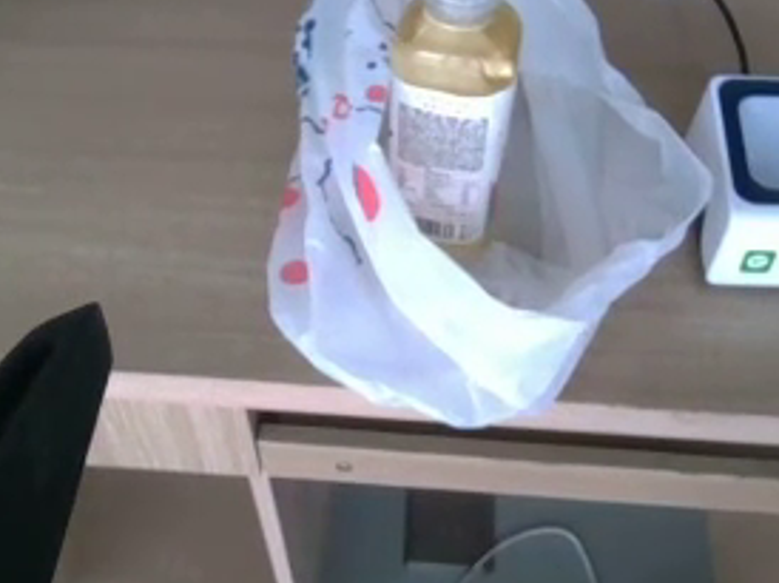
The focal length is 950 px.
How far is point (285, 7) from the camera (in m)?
0.65
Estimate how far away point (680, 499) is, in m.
0.60
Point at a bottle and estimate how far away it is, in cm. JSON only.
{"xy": [459, 24], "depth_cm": 41.5}
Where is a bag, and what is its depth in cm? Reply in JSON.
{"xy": [453, 342], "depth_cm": 42.4}
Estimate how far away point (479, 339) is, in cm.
41.5
